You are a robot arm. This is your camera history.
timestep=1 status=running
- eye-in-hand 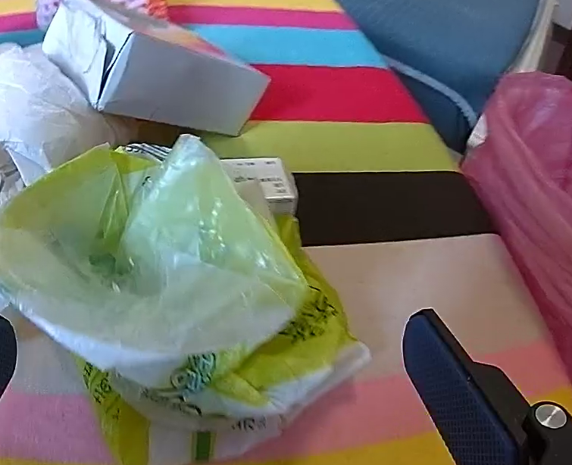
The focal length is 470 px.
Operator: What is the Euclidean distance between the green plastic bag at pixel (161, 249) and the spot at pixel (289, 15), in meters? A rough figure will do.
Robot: 0.32
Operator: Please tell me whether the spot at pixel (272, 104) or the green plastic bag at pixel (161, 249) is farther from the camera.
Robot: spot at pixel (272, 104)
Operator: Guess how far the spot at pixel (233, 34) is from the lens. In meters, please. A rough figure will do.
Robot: 0.32
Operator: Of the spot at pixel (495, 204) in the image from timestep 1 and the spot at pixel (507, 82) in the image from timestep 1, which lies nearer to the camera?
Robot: spot at pixel (495, 204) in the image from timestep 1
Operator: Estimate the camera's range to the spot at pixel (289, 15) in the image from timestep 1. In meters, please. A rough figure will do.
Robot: 0.36
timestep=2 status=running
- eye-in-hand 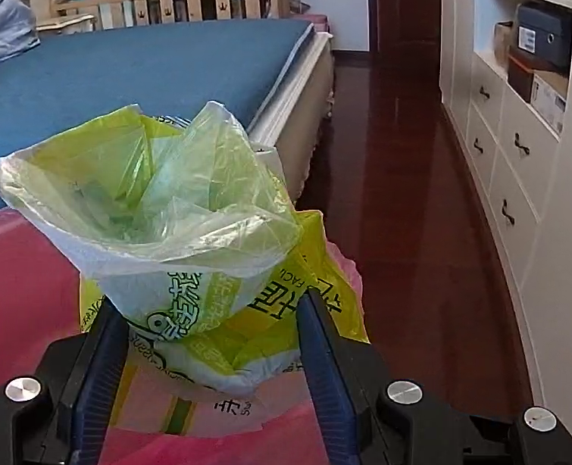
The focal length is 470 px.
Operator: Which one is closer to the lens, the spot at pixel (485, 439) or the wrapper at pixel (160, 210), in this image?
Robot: spot at pixel (485, 439)
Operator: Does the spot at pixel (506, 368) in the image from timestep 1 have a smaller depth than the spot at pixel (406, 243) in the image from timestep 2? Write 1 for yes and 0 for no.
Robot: 1
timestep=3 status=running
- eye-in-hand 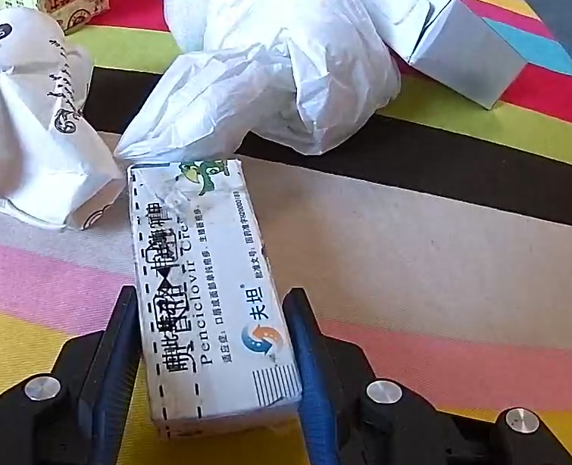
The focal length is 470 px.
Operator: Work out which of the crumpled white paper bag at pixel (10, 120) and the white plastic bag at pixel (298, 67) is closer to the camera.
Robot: crumpled white paper bag
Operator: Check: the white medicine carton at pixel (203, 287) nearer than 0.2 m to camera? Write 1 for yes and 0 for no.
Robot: 1
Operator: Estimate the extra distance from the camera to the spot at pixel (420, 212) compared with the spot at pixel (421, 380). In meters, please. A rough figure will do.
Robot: 0.04
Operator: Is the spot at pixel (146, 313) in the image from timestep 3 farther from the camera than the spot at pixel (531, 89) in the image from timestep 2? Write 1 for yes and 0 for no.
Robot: 0
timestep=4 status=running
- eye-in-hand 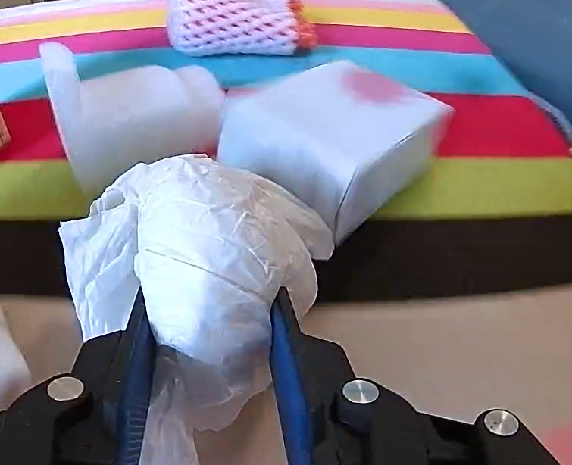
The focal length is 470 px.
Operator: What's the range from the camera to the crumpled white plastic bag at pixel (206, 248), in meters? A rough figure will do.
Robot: 0.11
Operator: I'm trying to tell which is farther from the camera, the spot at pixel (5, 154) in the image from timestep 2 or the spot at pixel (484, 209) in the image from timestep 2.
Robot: spot at pixel (484, 209) in the image from timestep 2
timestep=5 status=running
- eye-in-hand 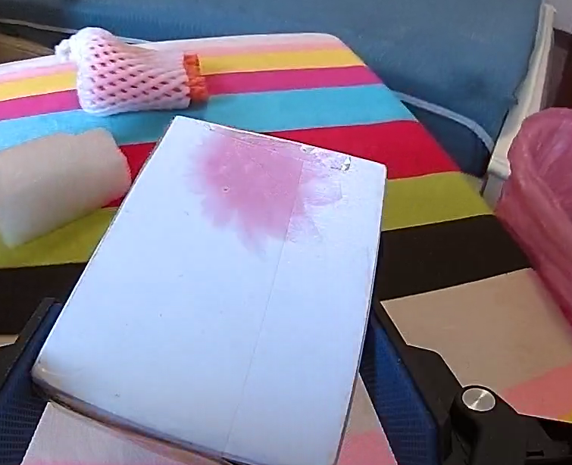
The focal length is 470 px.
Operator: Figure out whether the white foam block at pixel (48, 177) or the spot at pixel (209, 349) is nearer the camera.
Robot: spot at pixel (209, 349)
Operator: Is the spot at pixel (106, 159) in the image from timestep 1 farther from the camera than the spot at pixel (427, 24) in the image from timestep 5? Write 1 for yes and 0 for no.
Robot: 0
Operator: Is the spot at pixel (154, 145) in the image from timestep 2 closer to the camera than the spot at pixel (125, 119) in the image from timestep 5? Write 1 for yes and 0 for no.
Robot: 1
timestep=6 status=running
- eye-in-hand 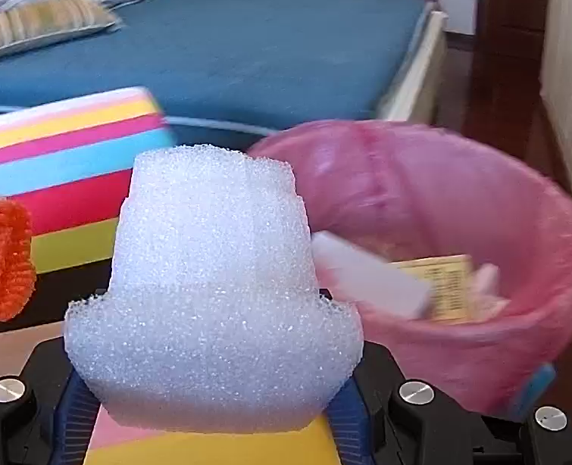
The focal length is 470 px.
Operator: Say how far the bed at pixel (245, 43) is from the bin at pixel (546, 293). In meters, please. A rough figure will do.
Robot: 1.10
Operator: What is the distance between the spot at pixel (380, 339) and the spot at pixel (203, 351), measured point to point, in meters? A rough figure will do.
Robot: 0.13
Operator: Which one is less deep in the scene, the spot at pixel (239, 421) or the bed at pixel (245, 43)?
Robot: spot at pixel (239, 421)
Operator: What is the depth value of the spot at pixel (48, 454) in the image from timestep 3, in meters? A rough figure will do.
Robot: 0.06
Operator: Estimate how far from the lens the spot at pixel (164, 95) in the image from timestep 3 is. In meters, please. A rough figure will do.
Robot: 0.13
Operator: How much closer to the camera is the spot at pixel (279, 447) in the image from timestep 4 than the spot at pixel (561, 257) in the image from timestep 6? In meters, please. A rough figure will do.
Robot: 0.10
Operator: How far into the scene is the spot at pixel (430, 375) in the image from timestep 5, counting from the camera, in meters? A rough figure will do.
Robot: 0.09
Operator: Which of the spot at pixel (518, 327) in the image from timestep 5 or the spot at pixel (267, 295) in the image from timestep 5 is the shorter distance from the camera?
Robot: spot at pixel (267, 295) in the image from timestep 5
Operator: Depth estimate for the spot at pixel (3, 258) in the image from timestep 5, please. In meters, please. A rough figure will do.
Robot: 0.22
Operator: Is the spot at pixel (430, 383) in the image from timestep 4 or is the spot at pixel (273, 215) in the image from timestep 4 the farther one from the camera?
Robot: spot at pixel (430, 383) in the image from timestep 4
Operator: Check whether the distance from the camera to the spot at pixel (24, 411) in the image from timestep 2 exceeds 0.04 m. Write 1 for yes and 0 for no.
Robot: 1
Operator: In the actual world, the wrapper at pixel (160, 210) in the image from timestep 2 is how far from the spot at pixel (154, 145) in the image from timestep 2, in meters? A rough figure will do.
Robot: 0.02
